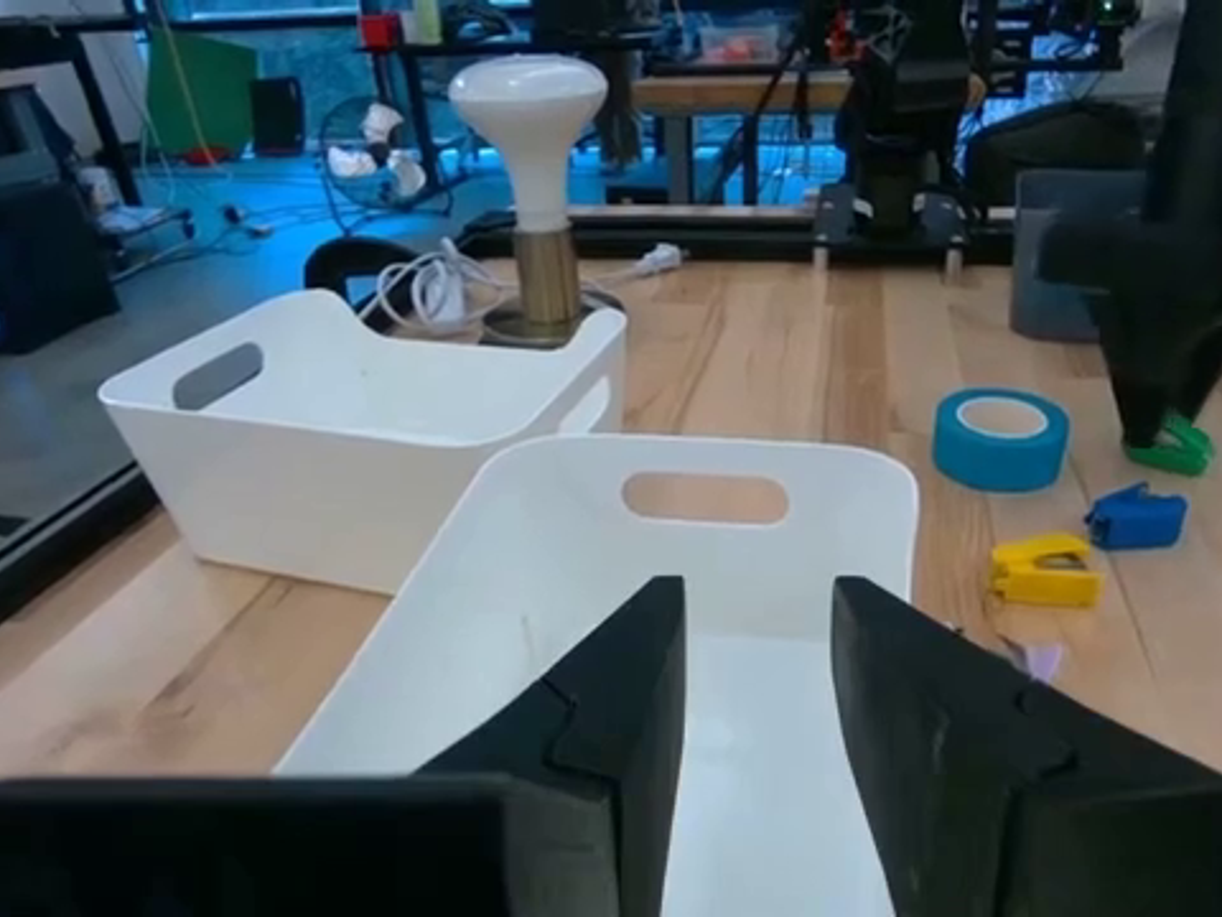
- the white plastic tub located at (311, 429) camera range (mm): 293
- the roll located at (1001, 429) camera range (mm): 395
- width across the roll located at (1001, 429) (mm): 59
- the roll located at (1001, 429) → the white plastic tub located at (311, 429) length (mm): 302
